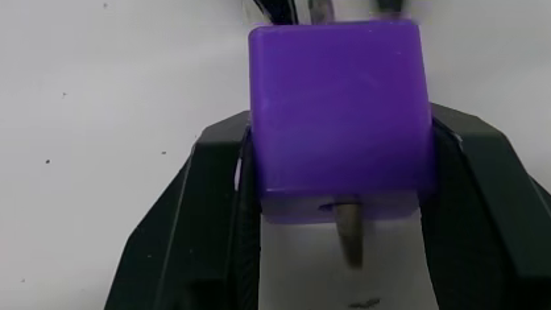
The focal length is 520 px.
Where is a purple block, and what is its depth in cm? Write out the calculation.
Position in the image: (339, 98)
Opposite edges: (251, 126), (430, 117)
Size in the image = sqrt((430 - 251)**2 + (126 - 117)**2) = 179 px
Real size ~ 2.8 cm
Distance from the camera = focal length * real size / size in the image = 520 * 2.8 / 179 = 8.1 cm
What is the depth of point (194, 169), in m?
0.072
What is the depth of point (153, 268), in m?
0.061
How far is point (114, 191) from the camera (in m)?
0.104
